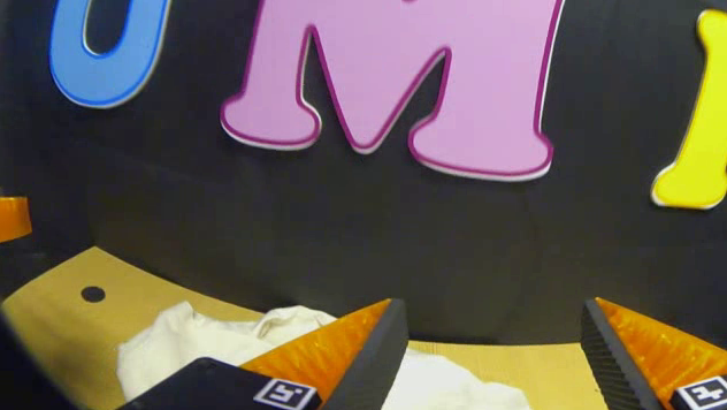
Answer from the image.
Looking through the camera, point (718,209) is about 14in away.
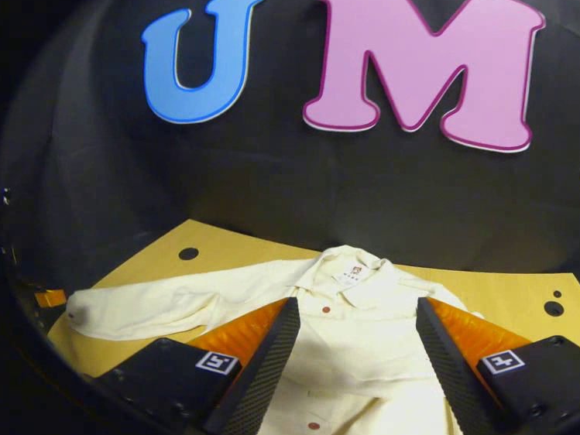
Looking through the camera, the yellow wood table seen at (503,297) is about 14in away.
